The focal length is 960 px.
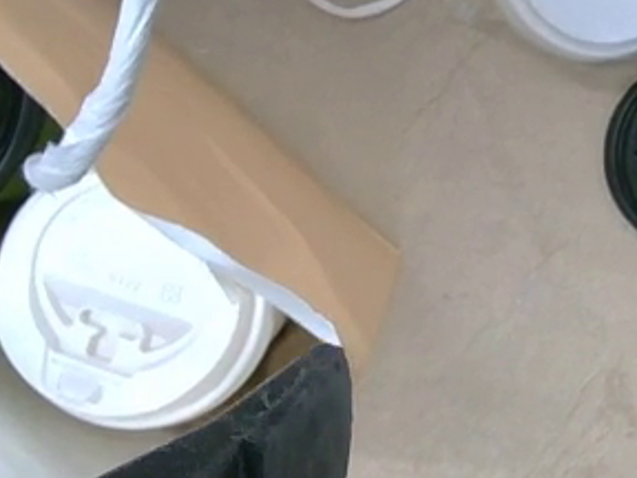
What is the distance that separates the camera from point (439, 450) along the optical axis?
1.472ft

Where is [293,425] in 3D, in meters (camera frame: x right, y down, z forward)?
(-0.003, 0.022, 0.115)

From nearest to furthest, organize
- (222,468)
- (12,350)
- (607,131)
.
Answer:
(222,468), (12,350), (607,131)

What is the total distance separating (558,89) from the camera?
0.427 m

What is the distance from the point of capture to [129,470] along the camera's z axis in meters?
0.102

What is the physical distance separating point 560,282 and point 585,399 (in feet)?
0.189

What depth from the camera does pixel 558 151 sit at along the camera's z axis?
1.410ft

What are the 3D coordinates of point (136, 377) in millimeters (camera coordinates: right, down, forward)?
(-56, 44, 323)

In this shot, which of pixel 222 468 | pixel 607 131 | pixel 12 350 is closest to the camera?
pixel 222 468

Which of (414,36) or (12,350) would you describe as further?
(414,36)

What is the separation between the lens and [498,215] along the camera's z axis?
0.436 metres

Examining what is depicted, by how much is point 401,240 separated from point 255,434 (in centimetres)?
33.7

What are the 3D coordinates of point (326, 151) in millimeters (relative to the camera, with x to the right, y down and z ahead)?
(5, -39, 442)

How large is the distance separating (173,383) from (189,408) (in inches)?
0.46

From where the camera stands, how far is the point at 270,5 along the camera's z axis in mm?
439

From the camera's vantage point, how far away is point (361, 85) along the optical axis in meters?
0.438

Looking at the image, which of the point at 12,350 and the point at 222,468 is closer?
the point at 222,468

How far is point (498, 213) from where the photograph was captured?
43.6 centimetres

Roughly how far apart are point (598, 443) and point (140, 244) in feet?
0.782

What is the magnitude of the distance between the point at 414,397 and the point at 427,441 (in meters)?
0.022

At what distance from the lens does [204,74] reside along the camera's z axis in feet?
1.460

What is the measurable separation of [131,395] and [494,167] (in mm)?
194

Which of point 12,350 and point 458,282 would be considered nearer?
point 12,350
